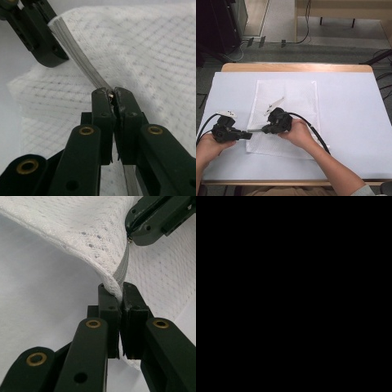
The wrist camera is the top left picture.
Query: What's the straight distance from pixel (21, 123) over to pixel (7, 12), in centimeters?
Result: 8.5 centimeters
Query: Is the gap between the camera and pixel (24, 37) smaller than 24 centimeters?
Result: Yes
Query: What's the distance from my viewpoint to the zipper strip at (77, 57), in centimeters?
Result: 10.5 centimeters
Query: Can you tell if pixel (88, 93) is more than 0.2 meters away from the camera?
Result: No
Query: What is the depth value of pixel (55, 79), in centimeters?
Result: 12.7 centimeters
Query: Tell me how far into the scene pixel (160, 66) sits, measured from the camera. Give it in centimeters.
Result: 11.9 centimeters
